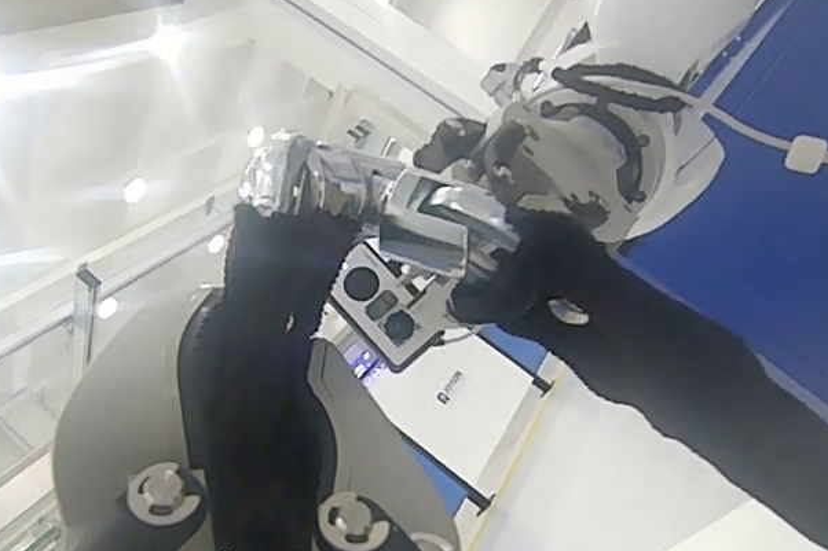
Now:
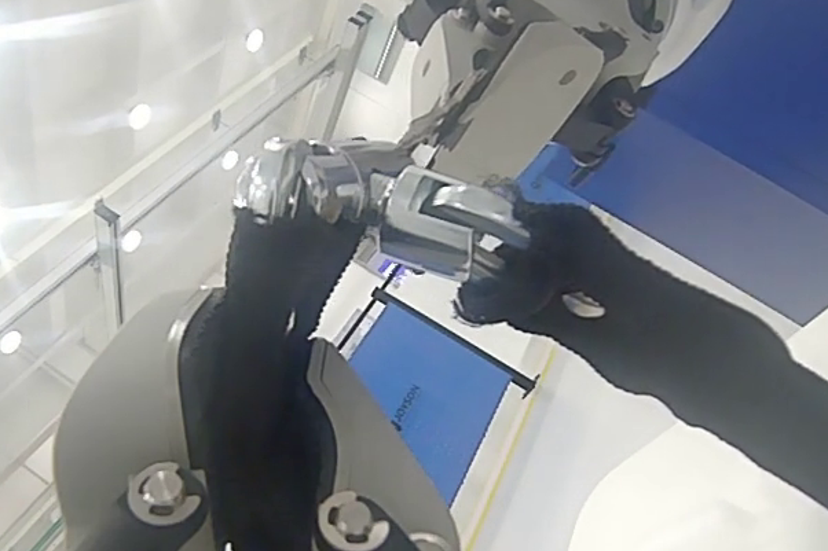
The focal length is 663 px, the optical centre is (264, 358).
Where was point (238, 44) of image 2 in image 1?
[239, 138]
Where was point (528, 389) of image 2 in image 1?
[483, 508]
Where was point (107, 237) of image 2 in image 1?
[86, 301]
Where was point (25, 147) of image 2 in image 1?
[18, 203]
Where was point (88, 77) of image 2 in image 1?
[92, 147]
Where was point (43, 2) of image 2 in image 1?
[60, 71]
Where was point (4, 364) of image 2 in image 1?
out of view
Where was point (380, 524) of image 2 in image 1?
on the gripper
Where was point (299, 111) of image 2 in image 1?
hidden
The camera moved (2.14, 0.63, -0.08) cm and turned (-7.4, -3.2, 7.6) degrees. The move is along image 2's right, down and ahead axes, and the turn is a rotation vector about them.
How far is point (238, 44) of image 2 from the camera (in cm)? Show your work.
Same point in image 1: (239, 138)
Lens distortion: small
Without the rotation = (239, 138) rotated by (7.4, 3.2, -7.6) degrees = (239, 42)
Shift in y = 42 - 44 = -2 px, too small to triangulate
Estimated depth: about 529.1 cm
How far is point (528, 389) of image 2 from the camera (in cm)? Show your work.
Same point in image 1: (483, 508)
Lens distortion: small
Without the rotation = (483, 508) rotated by (7.4, 3.2, -7.6) degrees = (533, 390)
Shift in x = 533 - 528 = 5 px, too small to triangulate
Estimated depth: about 394.7 cm
